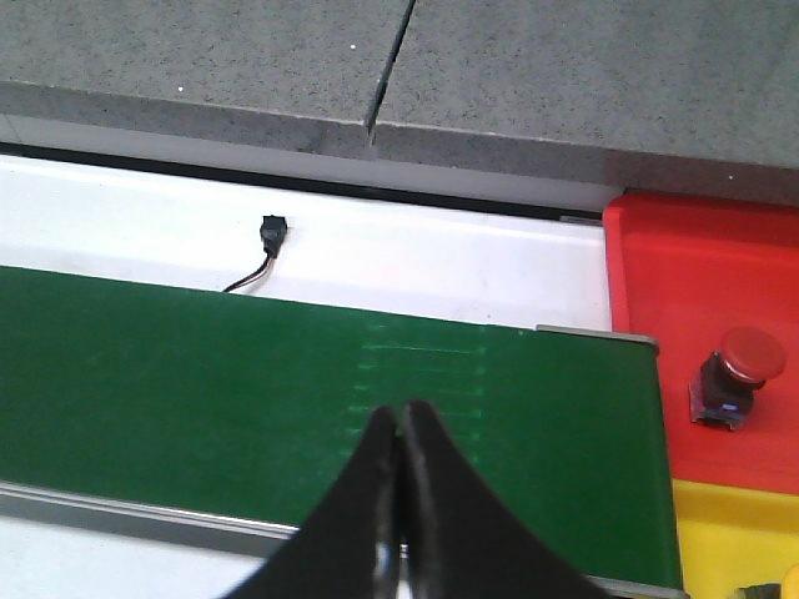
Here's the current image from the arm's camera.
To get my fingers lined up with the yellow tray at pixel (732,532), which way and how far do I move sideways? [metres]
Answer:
0.20 m to the right
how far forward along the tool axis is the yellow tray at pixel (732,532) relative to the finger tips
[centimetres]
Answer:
approximately 20 cm
